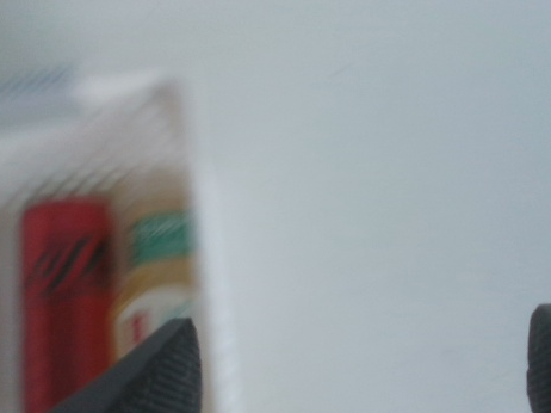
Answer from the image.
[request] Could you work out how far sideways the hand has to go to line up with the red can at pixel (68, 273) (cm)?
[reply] left 17 cm
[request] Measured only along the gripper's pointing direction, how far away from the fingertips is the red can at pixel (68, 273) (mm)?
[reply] about 188 mm
